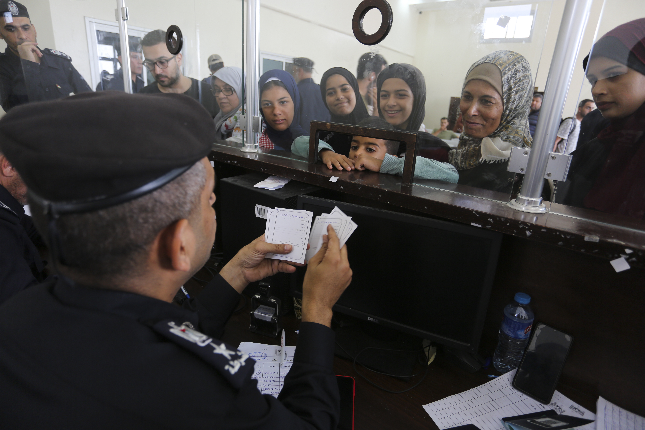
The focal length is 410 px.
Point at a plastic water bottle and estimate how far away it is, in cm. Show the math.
Pixel: (513, 333)
Edge pixels: (503, 372), (524, 293)
Apparent size = sqrt((524 - 503)^2 + (372 - 293)^2) = 82 px
Actual size ≈ 18.3 cm
Distance = focal length * actual size / apparent size = 410 * 18.3 / 82 = 91.5 cm
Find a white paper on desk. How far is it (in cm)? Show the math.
Pixel: (269, 365)
Edge pixels: (258, 343), (279, 393)
Apparent size = sqrt((279 - 258)^2 + (393 - 343)^2) = 54 px
Actual size ≈ 11.9 cm
Distance = focal length * actual size / apparent size = 410 * 11.9 / 54 = 90.4 cm
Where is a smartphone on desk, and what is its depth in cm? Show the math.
Pixel: (542, 362)
Edge pixels: (531, 396), (554, 328)
Apparent size = sqrt((554 - 531)^2 + (396 - 328)^2) = 72 px
Actual size ≈ 15.3 cm
Distance = focal length * actual size / apparent size = 410 * 15.3 / 72 = 87.1 cm
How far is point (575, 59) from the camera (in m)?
0.756
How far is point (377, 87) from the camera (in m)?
1.183
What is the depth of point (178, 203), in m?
0.557
